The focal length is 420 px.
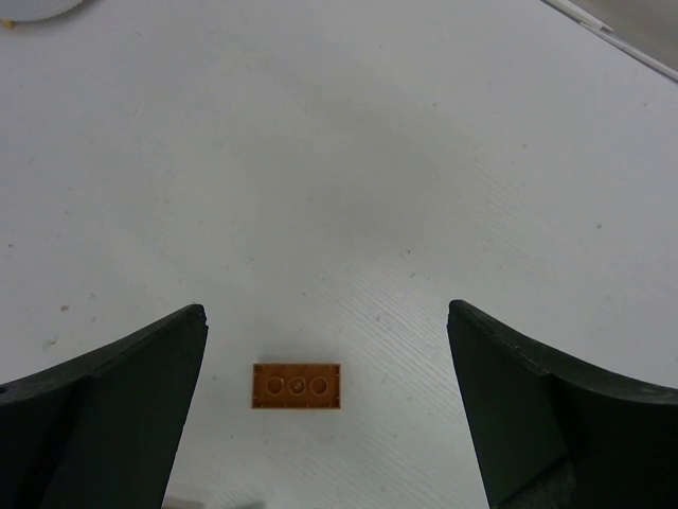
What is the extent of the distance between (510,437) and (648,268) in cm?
33.0

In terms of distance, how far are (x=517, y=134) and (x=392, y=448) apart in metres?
0.28

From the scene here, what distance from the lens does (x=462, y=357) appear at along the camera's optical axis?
0.13 m

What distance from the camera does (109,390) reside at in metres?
0.09

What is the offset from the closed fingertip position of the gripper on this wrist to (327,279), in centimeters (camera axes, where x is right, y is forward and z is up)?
(-0.5, 18.2, 0.2)

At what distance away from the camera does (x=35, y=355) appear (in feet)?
1.01

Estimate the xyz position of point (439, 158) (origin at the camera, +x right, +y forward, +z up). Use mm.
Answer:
(84, 359, 85)

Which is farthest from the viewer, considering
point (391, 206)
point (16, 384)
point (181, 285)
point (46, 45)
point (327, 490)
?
point (46, 45)

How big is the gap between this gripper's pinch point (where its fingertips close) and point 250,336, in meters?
0.18

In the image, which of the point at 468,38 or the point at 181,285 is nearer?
the point at 181,285

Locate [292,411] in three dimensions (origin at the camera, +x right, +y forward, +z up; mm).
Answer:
(-35, 306, -113)

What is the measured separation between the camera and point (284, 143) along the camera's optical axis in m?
0.36

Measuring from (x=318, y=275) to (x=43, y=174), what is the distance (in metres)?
0.24

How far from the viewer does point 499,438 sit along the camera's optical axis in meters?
0.10

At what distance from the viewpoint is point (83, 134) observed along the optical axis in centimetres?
35.3

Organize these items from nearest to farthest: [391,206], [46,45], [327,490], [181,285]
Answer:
[327,490] → [181,285] → [391,206] → [46,45]

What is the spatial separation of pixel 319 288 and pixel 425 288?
0.08m

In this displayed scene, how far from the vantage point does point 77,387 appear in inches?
3.06

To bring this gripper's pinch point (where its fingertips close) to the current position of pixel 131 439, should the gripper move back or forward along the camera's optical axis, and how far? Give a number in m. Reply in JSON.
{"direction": "back", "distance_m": 0.053}

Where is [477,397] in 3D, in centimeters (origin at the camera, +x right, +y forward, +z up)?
(3.8, 11.8, -3.9)

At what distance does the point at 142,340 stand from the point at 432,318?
25.4cm

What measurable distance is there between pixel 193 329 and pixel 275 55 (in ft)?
1.05

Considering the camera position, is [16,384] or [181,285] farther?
[181,285]

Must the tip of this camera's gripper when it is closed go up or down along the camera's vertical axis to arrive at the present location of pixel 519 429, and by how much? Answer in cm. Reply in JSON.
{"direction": "down", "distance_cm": 1.8}

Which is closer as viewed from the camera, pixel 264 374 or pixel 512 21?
pixel 264 374

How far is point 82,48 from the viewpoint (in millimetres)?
373

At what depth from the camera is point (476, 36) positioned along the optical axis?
0.39 meters
